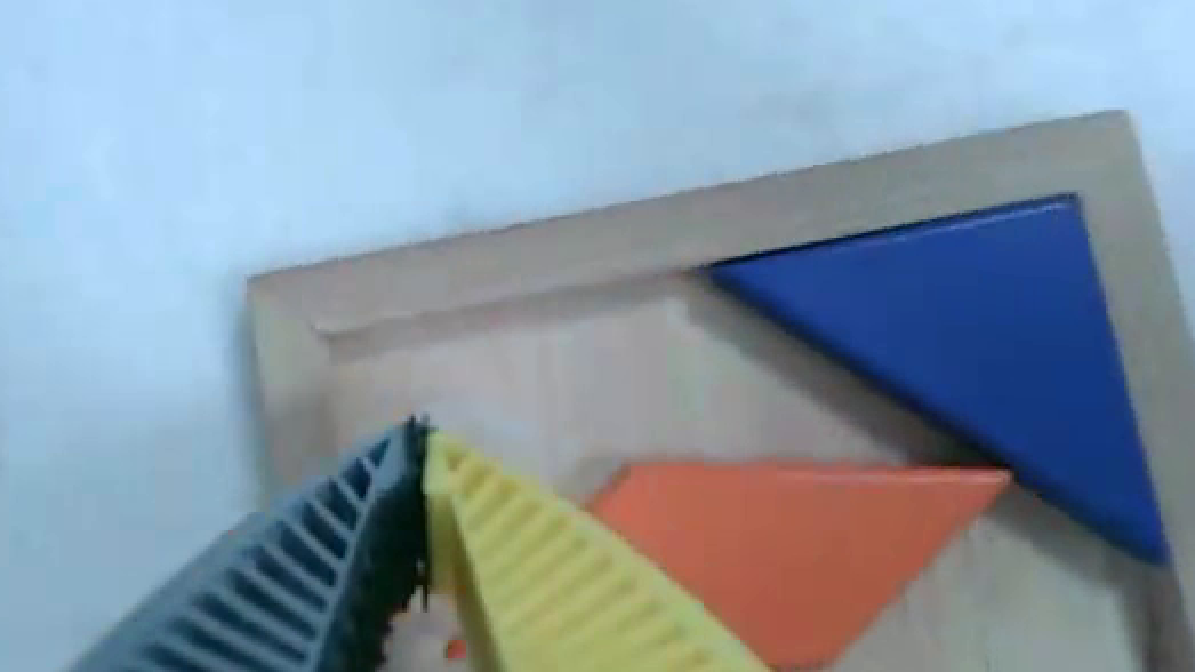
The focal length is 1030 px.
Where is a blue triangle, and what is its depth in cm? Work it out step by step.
Pixel: (974, 325)
Edges: (933, 423), (1078, 201)
Size in pixels = sqrt((1078 - 933)^2 + (423 - 201)^2) = 265 px
Real size: about 3.4 cm
Distance = focal length * real size / size in pixels = 1030 * 3.4 / 265 = 13.2 cm
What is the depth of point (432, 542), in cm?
11.3
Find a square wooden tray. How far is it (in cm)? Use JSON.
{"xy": [666, 218], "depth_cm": 13.9}
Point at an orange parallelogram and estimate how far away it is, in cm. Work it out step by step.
Pixel: (807, 545)
Edges: (800, 462), (800, 670)
Size in pixels = 670 - 462 = 208 px
Real size: about 2.6 cm
Distance = focal length * real size / size in pixels = 1030 * 2.6 / 208 = 12.9 cm
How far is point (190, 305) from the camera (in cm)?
14.9
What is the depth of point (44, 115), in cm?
15.3
